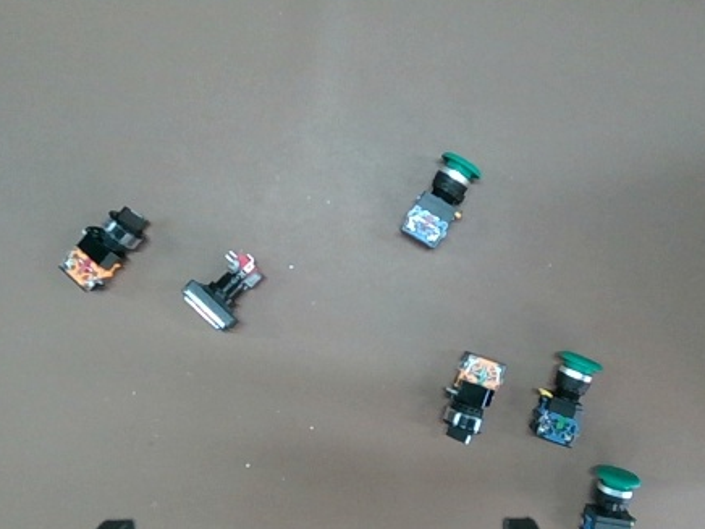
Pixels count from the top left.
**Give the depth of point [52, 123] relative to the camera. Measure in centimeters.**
56.5 cm

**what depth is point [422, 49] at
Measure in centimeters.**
56.4 cm

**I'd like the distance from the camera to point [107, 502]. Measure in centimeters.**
55.7 cm

